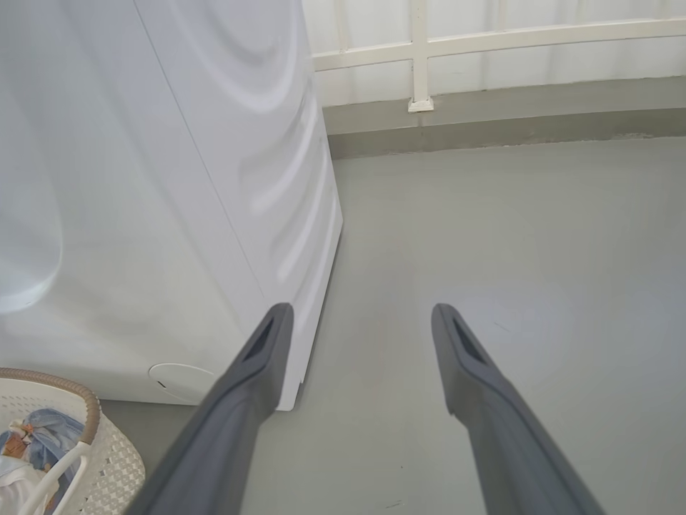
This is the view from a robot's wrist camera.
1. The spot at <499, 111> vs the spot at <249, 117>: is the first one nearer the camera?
No.
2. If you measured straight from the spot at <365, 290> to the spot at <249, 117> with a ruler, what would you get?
Taking depth into account, the spot at <365, 290> and the spot at <249, 117> are 351 mm apart.
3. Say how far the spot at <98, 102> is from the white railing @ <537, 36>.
The distance separating the spot at <98, 102> and the white railing @ <537, 36> is roughly 995 mm.
